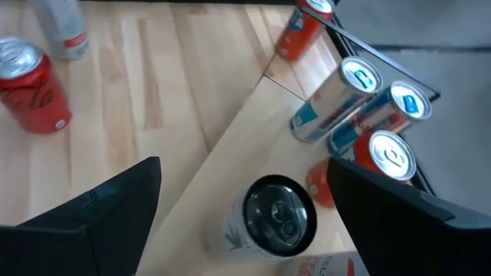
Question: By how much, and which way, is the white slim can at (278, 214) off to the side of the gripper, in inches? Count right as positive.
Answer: +1.0

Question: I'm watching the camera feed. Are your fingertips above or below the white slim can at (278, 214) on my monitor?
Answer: above

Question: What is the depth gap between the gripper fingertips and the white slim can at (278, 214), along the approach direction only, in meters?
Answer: 0.053

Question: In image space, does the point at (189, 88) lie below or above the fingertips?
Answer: above

